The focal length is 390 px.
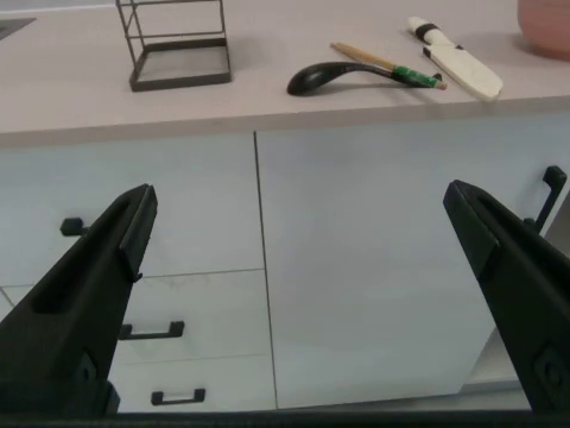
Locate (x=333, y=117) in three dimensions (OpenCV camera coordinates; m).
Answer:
(0.047, -0.094, 0.382)

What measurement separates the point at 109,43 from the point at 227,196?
353 mm

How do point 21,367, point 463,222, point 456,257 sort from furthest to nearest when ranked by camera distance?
point 456,257 → point 463,222 → point 21,367

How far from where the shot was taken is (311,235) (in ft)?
1.63

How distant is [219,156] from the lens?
1.361 ft

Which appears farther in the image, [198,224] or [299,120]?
[198,224]

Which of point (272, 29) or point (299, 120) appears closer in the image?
point (299, 120)

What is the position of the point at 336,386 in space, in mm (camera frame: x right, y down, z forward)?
(101, 337, 754)

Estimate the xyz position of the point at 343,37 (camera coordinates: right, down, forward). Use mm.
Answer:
(87, -260, 580)

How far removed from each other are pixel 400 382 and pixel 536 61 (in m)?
0.59

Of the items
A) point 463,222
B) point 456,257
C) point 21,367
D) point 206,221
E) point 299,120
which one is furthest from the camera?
point 456,257

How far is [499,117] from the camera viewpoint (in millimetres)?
415

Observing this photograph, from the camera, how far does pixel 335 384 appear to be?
0.75 meters

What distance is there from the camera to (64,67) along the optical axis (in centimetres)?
51.7

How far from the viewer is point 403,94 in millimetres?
401

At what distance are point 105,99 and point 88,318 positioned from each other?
40.1 cm

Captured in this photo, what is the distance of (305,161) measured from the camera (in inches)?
16.77

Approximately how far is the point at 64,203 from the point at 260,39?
35.8 cm

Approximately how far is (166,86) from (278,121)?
0.15m

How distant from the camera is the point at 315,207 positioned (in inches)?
18.44

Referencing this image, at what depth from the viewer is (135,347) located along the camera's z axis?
0.62 m

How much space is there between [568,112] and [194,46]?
1.536 ft
